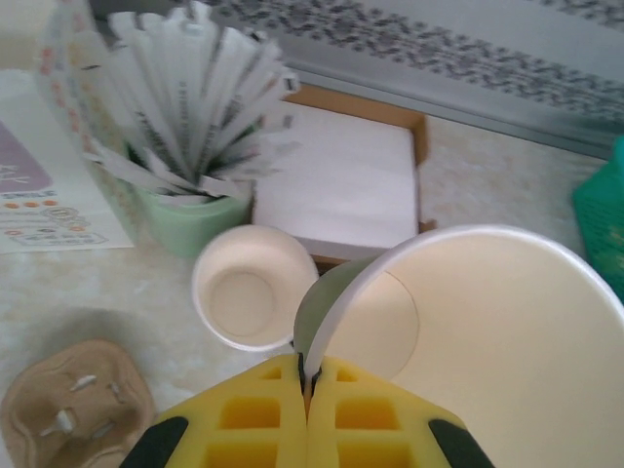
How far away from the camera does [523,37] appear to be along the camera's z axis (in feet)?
1.585

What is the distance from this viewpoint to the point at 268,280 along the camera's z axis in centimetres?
37.1

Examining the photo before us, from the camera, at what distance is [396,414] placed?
6.7cm

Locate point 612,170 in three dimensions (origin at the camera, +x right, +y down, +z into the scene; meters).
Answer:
(0.407, -0.089, 0.502)

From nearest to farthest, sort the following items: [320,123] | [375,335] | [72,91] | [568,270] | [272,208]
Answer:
1. [568,270]
2. [375,335]
3. [72,91]
4. [272,208]
5. [320,123]

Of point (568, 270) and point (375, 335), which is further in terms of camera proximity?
point (375, 335)

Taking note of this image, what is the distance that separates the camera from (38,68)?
164 millimetres

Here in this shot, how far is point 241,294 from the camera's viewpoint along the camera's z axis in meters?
0.376

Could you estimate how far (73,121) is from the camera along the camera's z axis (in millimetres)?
209

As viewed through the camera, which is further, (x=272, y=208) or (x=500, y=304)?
(x=272, y=208)

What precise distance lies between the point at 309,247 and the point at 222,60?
0.219m

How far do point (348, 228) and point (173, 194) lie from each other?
0.223 m

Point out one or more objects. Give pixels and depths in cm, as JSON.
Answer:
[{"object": "lidless paper cup", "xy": [487, 332], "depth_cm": 13.3}]

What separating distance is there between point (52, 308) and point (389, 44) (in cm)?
50.6

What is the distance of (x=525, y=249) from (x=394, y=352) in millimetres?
86

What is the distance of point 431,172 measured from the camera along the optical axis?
21.17 inches

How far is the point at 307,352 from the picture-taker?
8.2 cm

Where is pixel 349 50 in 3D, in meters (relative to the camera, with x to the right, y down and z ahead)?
(0.060, -0.256, 0.522)
